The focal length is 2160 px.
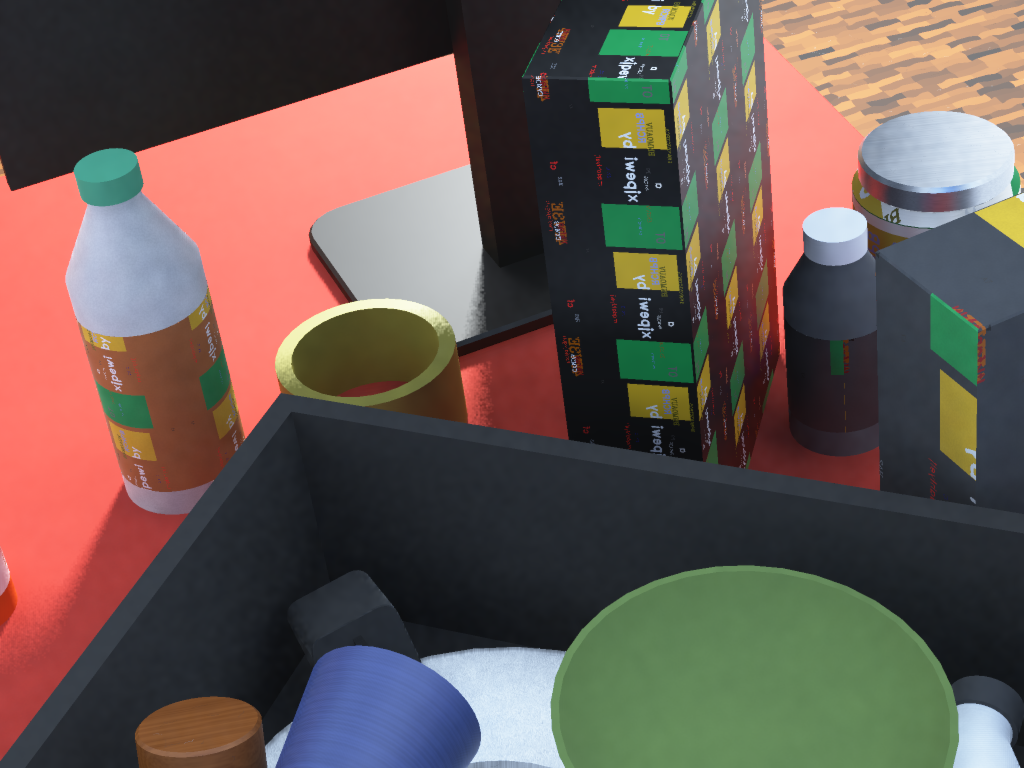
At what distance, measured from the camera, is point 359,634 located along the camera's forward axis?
904 mm

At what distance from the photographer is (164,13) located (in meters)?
1.081

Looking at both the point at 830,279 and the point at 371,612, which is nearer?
the point at 371,612

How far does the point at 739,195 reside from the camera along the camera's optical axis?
0.993 metres

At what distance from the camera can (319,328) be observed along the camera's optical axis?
1.125m

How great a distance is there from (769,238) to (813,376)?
8.2 cm

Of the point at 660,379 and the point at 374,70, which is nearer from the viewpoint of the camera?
the point at 660,379

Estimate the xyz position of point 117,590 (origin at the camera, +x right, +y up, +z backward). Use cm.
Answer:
(-19.1, -10.0, -104.8)

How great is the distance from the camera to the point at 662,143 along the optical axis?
0.855 m

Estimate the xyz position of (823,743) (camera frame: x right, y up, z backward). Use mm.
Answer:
(115, -133, -799)

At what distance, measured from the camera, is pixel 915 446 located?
88.8 centimetres

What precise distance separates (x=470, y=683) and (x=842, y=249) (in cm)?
26.6

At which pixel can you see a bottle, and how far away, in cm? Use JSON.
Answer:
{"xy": [150, 339], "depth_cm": 102.5}

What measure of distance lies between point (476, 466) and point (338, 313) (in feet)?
0.763

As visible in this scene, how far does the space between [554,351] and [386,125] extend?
280 millimetres

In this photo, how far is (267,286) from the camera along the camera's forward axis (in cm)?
124.6

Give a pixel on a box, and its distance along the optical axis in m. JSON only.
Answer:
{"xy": [657, 222], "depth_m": 0.878}

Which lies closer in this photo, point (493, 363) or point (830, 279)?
point (830, 279)

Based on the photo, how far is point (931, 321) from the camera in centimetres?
83.8
